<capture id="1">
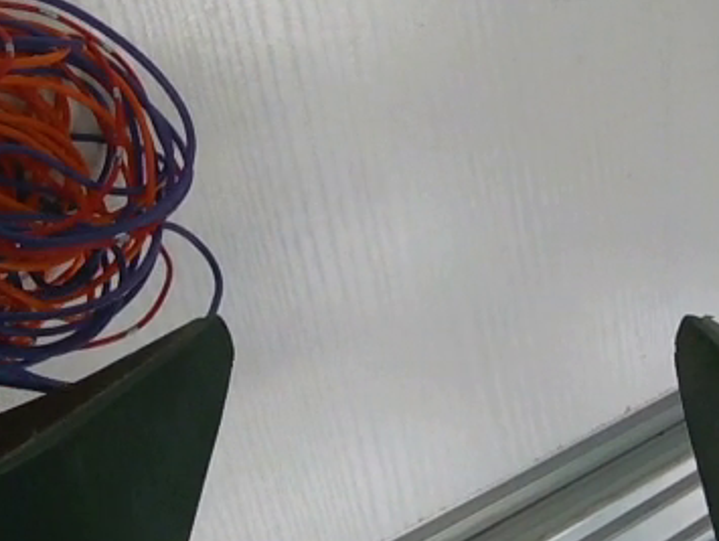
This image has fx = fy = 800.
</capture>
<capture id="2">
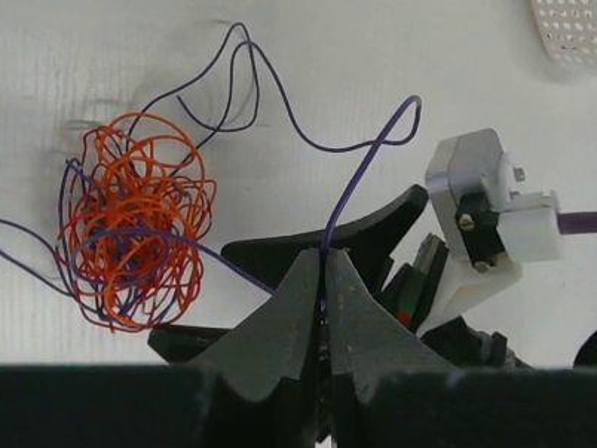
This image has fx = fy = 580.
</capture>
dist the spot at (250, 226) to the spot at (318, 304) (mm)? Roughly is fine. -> 297 mm
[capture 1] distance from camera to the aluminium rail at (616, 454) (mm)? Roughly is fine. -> 337 mm
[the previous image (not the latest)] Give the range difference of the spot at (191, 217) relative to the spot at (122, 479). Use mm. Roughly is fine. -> 124 mm
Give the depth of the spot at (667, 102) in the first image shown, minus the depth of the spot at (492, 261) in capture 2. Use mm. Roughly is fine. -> 77 mm
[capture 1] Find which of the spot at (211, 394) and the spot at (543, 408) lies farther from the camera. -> the spot at (543, 408)
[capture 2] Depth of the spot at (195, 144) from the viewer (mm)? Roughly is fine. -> 367 mm
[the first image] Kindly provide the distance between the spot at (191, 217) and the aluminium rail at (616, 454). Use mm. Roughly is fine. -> 212 mm
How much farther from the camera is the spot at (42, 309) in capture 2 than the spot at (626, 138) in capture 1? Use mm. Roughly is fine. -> 54 mm
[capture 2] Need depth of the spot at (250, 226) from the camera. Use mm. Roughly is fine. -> 400 mm
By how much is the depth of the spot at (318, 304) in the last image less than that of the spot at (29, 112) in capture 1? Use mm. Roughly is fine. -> 77 mm
